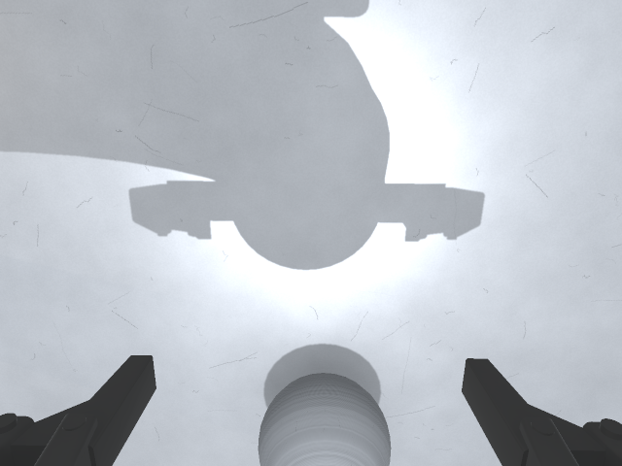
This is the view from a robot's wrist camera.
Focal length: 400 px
gripper-frame offset to the ball seen at (x=324, y=425)? No need to be exact. right 6 mm, down 61 mm and forward 47 mm
Please give the horizontal and the vertical move that line up the jaws with point (x=53, y=160). No need to be exact. left 123 mm and up 51 mm
Quick check: fingertips to point (x=53, y=160), along the approach axis, how far? No need to be exact. 94 mm
Sideways, where's point (x=343, y=426) compared to the fingertips? No need to be exact. right 15 mm
From the jaws, how far left or right is point (x=194, y=433)? No need to be exact. left 71 mm
What is the forward (approach-axis) distance from the jaw tips to point (x=343, y=426)? No need to be exact. 47 mm
